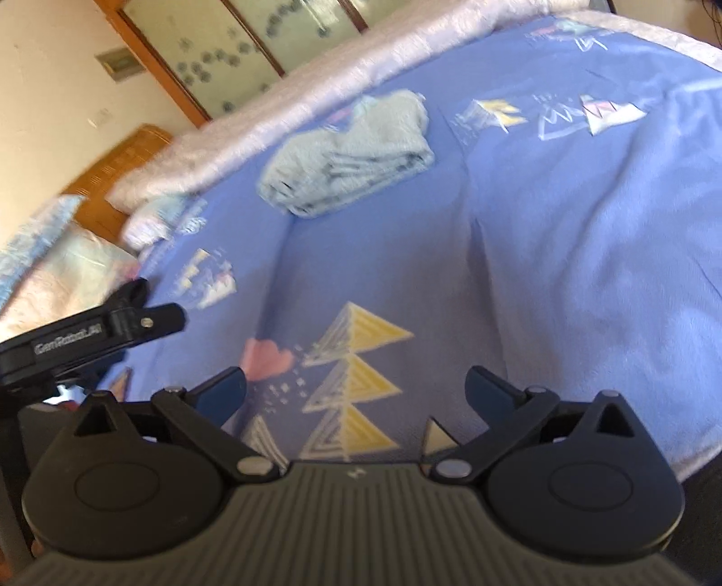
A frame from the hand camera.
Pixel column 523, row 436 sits 0.065 meters from the camera.
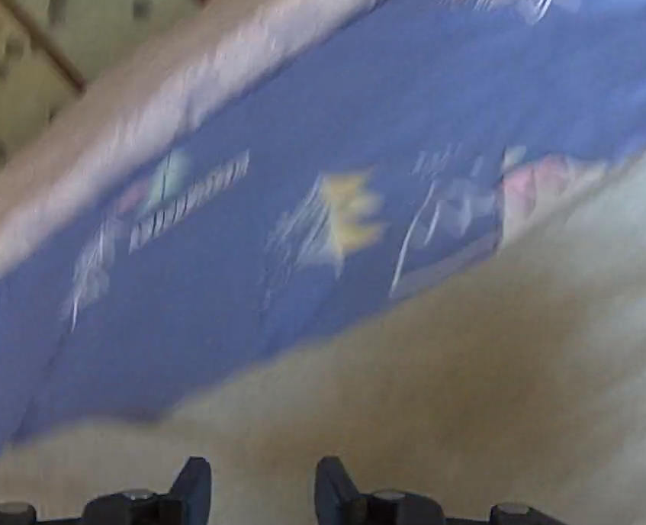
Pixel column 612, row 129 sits 0.296 meters from the camera.
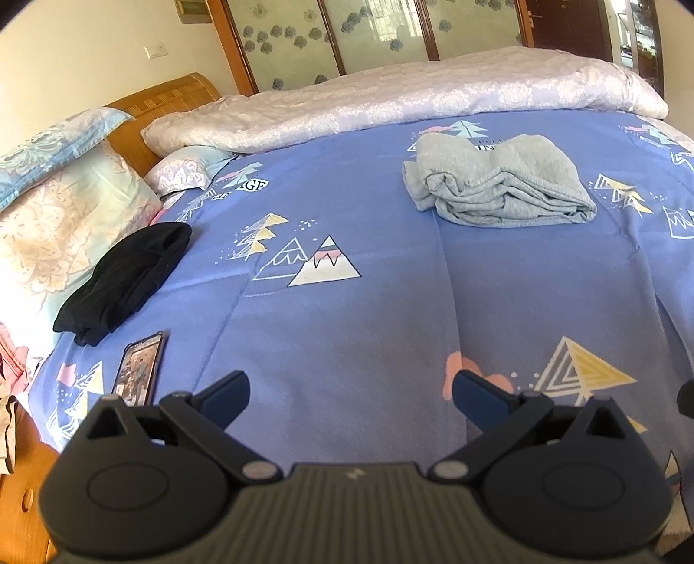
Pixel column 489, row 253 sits 0.326 meters from the camera.
